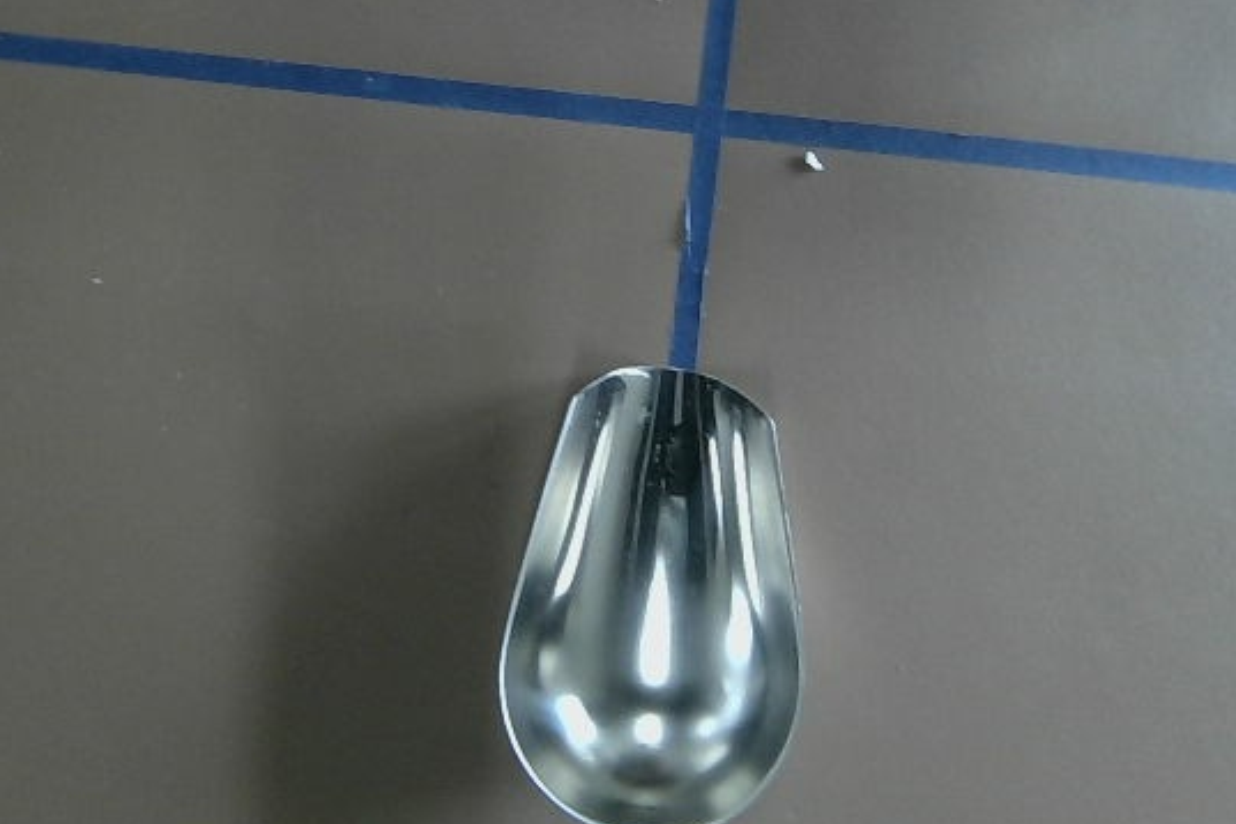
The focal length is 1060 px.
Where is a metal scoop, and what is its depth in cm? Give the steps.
Pixel: (652, 670)
Edge pixels: (509, 620), (797, 620)
Size in pixels = 797 - 509 = 288 px
True size: about 9.6 cm
Distance = focal length * true size / size in pixels = 1060 * 9.6 / 288 = 35.3 cm
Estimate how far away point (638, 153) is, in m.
0.381
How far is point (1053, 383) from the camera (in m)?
0.377
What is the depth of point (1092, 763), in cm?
37.6
